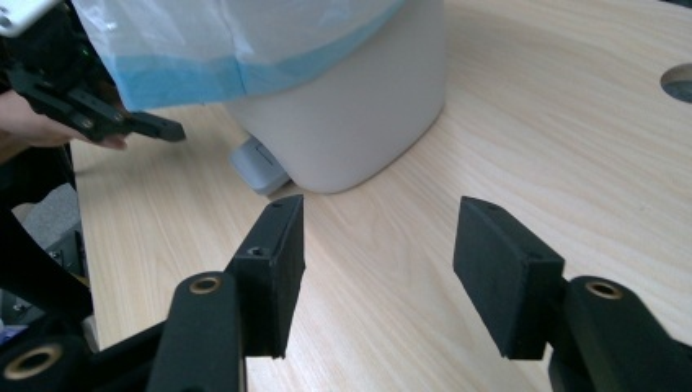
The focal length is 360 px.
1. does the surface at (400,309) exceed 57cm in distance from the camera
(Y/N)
N
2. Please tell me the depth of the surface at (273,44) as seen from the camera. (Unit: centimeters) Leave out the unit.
17.7
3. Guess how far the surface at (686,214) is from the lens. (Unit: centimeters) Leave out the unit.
22.9
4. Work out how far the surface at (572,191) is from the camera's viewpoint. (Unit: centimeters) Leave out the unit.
25.8
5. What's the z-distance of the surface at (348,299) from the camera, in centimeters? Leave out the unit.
26.0
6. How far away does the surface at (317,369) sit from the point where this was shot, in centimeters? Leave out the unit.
23.9
